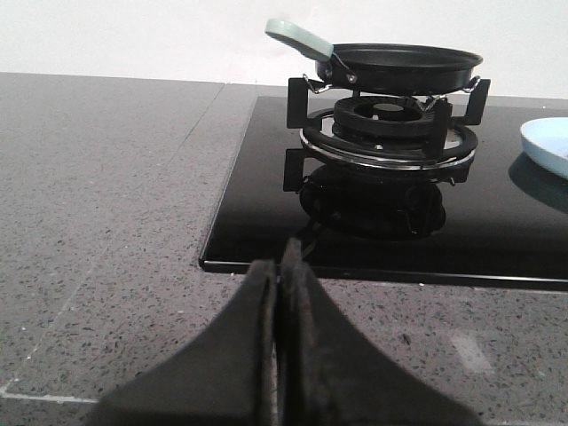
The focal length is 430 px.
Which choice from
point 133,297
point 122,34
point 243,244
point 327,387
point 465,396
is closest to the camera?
point 327,387

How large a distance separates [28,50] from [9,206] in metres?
0.491

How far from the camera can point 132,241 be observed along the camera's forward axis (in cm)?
27.1

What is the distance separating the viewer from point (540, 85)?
0.699 meters

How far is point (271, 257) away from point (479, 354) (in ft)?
0.385

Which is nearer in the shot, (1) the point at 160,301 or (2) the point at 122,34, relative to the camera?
(1) the point at 160,301

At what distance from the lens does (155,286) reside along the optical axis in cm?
23.4

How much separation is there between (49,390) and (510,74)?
2.416ft

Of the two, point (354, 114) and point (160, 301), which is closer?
point (160, 301)

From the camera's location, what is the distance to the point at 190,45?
68.2cm

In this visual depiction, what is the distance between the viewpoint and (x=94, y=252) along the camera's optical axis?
0.853 ft

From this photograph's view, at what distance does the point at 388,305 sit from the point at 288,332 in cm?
14.3

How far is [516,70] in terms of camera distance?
0.690 m

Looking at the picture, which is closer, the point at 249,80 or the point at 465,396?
the point at 465,396

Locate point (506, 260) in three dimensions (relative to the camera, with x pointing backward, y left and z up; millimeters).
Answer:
(-263, -133, -40)

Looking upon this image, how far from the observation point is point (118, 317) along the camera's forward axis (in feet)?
0.693

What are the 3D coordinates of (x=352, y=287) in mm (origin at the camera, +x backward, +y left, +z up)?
(-239, -37, -52)

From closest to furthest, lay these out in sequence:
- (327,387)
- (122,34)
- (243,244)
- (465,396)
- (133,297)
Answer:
(327,387), (465,396), (133,297), (243,244), (122,34)

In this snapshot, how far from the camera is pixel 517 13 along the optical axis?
2.140 feet

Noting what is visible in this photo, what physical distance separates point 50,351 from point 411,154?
0.999 feet

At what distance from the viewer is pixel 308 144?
16.72 inches

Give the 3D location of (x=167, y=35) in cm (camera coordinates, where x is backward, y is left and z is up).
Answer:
(-67.5, 18.1, 24.4)

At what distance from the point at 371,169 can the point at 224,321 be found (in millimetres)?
314
